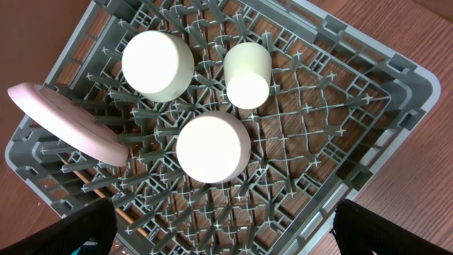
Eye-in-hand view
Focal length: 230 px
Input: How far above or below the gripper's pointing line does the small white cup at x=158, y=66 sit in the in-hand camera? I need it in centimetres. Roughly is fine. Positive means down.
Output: -1
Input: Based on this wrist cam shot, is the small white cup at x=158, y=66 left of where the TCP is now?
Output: yes
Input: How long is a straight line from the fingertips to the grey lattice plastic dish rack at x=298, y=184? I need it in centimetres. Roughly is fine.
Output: 32
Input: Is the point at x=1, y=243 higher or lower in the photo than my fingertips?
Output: lower
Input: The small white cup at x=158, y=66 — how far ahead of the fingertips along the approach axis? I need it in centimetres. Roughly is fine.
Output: 29
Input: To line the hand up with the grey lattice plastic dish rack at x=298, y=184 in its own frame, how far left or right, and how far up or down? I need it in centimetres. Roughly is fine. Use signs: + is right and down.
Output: (12, 18)
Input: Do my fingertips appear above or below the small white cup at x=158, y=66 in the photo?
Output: below
